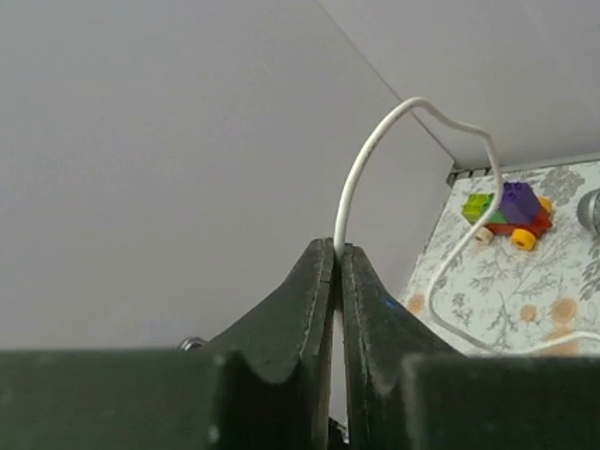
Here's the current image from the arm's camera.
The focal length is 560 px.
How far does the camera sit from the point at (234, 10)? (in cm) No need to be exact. The distance from the camera to the point at (234, 10) is 64cm.
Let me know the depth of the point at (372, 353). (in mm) The distance between the lens and the point at (372, 353) is 77mm.
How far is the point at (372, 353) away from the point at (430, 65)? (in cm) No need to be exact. The point at (372, 353) and the point at (430, 65) are 69cm apart.
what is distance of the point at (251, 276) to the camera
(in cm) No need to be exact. The z-distance from the camera to the point at (251, 276) is 64cm.
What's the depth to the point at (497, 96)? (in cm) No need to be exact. The point at (497, 96) sits 69cm from the camera.
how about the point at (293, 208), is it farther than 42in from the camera No
